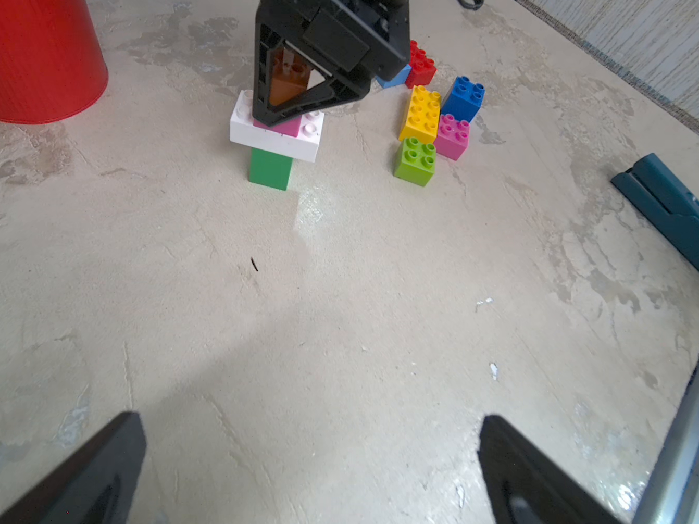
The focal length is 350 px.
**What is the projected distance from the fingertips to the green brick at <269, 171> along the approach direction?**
about 20.5 cm

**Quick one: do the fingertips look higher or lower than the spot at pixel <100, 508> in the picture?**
higher

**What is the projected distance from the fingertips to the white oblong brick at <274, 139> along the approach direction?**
about 18.8 cm

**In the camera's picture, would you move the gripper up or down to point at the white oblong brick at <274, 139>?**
up

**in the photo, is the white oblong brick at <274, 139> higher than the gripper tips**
yes

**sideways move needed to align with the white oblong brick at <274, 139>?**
left by 3.1 cm

